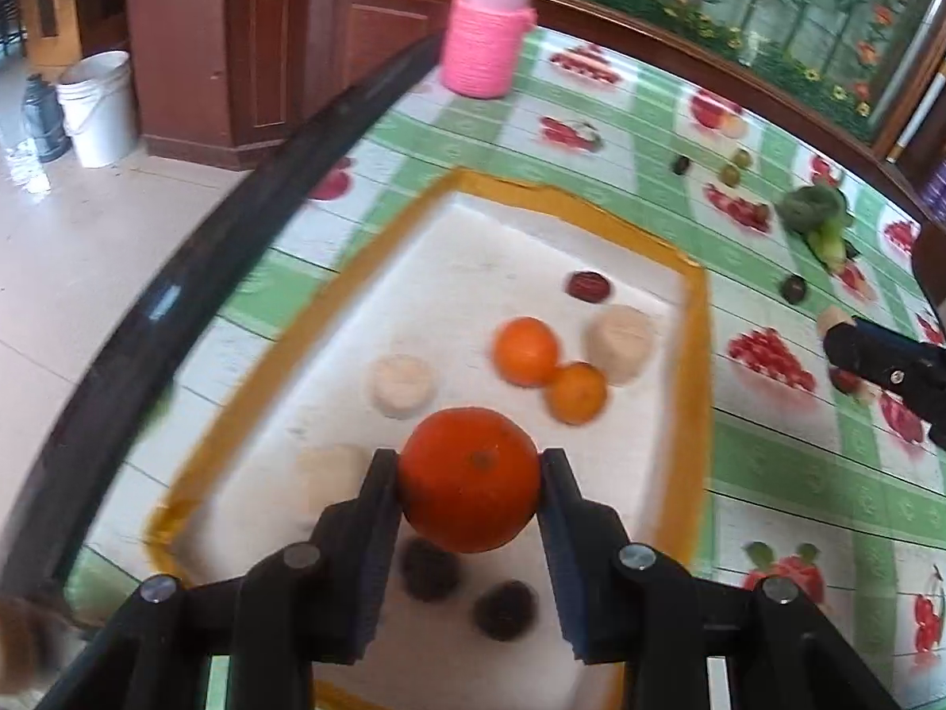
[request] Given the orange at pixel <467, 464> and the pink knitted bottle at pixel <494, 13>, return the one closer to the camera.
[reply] orange
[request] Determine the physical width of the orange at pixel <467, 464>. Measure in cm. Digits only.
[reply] 3.2
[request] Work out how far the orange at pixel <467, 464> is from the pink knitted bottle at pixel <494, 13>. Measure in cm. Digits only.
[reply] 43.0
